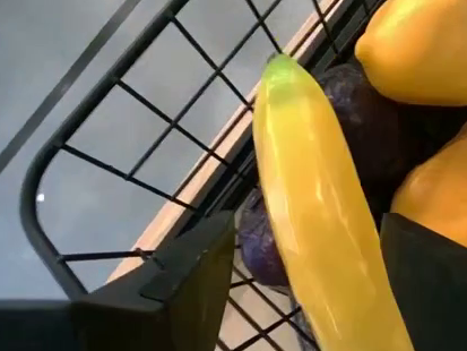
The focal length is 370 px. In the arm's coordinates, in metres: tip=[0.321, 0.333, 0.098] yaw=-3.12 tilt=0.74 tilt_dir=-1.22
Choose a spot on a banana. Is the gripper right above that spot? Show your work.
Banana: pixel (320, 220)
Where the gripper would land: (325, 238)
Error right in the image ≈ -0.001 m
Error up in the image ≈ 0.006 m
Image right, in the arm's axes = (cos(yaw), sin(yaw)) = (cos(-3.12), sin(-3.12)) = (-1.000, -0.022)
Image up, in the arm's axes = (-sin(yaw), cos(yaw)) = (0.022, -1.000)
Move = error right · image right + error up · image up = -0.001 · (-1.000, -0.022) + 0.006 · (0.022, -1.000) = (0.001, -0.006) m
Goal = tip + move = (0.321, 0.333) + (0.001, -0.006) = (0.322, 0.327) m
Distance to move = √(0.001² + (-0.006)²) = 0.006 m
Lined up (within 0.02 m)? 0.006 < 0.02, so yes
